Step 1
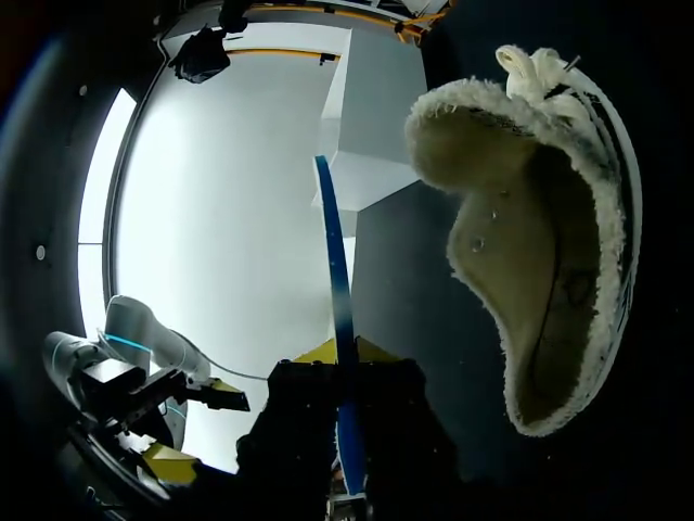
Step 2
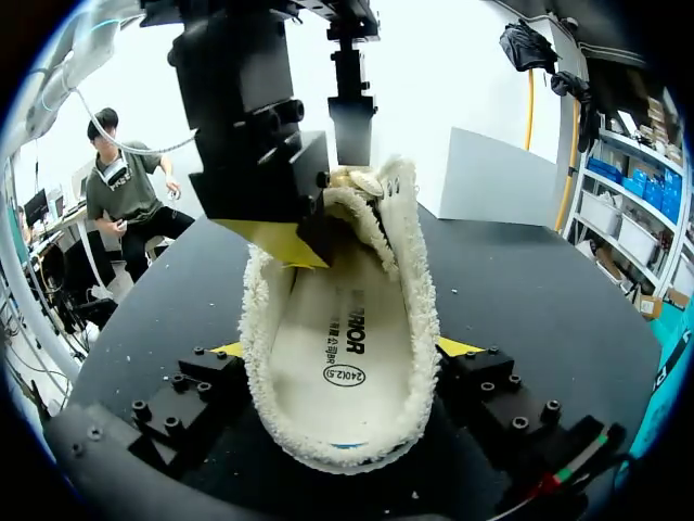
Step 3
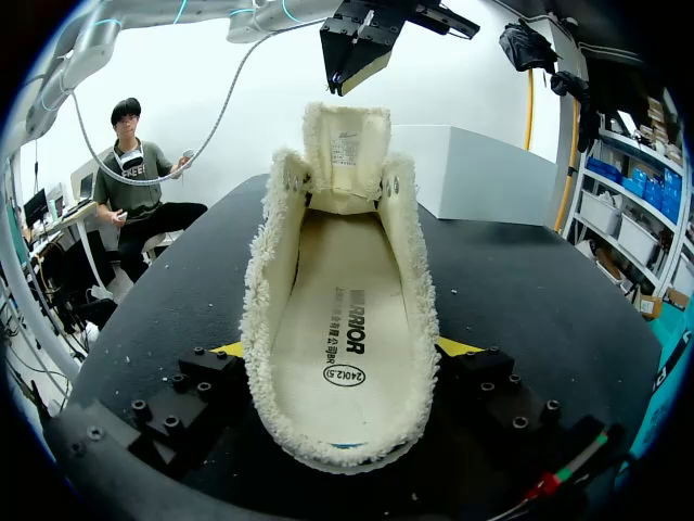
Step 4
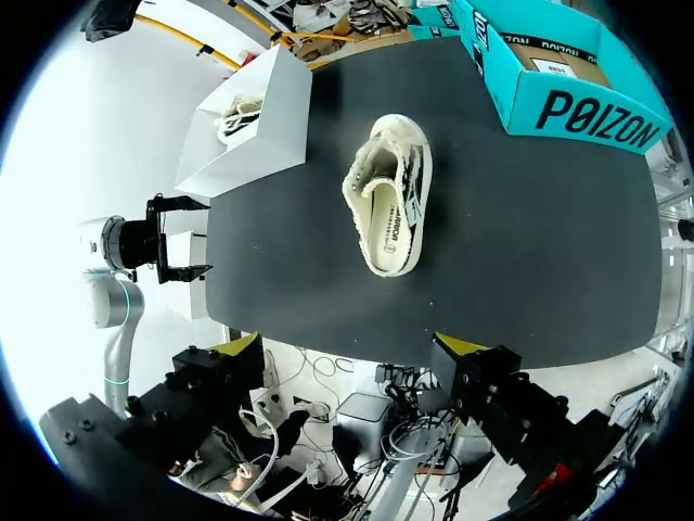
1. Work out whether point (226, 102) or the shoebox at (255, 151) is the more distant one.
Point (226, 102).
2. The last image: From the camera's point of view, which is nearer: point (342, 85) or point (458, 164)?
Point (458, 164).
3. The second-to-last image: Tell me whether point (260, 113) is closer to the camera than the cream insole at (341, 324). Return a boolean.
False
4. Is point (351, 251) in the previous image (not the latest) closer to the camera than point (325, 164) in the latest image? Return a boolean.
True
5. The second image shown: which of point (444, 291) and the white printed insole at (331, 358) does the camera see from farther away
Point (444, 291).
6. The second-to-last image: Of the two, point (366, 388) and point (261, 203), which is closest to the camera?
Point (366, 388).
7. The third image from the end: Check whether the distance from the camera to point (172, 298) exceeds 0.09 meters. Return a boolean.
True
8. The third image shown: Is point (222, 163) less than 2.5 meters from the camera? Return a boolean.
True
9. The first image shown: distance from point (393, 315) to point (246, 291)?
About 1.21 meters.
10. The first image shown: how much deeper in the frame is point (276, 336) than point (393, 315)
About 1.03 meters.
